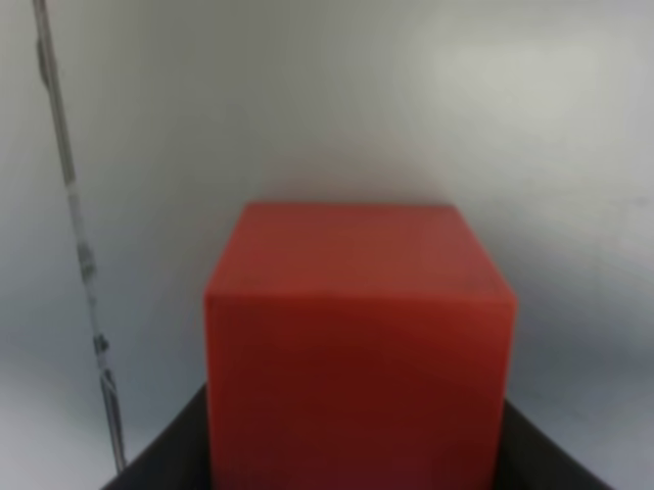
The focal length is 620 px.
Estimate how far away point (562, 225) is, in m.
0.12
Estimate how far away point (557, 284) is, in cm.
12.2
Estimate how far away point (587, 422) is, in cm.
13.3
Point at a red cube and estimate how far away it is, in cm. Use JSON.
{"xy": [360, 321], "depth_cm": 7.7}
